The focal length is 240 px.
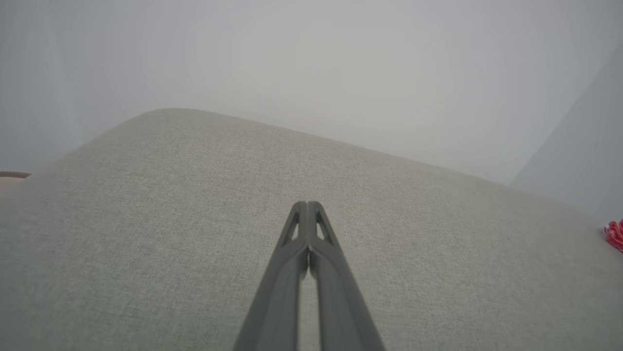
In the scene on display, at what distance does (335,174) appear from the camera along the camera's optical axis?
32.0 centimetres

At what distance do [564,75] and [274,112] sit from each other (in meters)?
0.761

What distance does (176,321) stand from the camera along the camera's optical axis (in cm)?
16.5

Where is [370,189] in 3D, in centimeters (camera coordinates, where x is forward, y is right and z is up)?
(30.7, 7.7, -2.6)

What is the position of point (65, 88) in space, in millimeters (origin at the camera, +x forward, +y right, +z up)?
(643, -693, 230)

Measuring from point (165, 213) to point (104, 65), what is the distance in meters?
0.642

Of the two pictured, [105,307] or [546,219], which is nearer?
[105,307]

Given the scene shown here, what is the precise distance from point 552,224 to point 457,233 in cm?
18.7

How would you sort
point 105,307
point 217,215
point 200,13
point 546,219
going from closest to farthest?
point 105,307 → point 217,215 → point 546,219 → point 200,13

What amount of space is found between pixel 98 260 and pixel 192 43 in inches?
21.86

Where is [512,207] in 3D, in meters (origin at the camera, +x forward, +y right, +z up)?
(0.340, 0.296, -0.055)

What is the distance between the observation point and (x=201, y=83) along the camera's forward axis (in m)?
0.625

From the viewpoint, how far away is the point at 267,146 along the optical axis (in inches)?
13.73

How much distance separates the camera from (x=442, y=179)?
1.185 ft

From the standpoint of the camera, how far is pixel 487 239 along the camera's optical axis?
27.4 centimetres

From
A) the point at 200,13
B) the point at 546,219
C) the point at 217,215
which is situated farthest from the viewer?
the point at 200,13

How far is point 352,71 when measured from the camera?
1.945 ft

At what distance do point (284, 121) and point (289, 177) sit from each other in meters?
0.399

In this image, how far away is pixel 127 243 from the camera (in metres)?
0.200

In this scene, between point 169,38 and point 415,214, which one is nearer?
point 415,214

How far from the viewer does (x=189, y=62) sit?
0.597m

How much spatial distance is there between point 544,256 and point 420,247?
168 mm

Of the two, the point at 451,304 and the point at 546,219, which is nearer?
the point at 451,304
